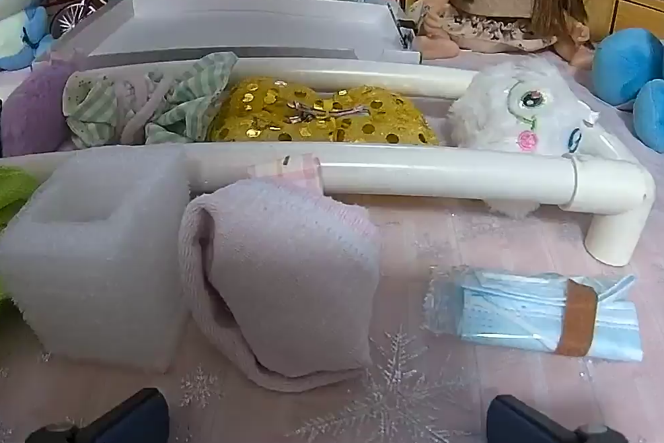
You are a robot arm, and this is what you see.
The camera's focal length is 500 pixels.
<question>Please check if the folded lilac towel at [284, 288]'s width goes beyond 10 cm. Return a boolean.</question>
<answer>False</answer>
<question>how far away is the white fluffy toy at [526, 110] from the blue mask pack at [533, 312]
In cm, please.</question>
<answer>10.5 cm</answer>
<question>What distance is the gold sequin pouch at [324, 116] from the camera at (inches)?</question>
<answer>9.1 in</answer>
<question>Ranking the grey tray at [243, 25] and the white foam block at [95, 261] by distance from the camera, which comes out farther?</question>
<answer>The grey tray</answer>
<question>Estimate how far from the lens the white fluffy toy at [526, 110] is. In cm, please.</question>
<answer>21.8 cm</answer>
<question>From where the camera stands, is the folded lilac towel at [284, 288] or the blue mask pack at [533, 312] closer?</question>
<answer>The folded lilac towel</answer>
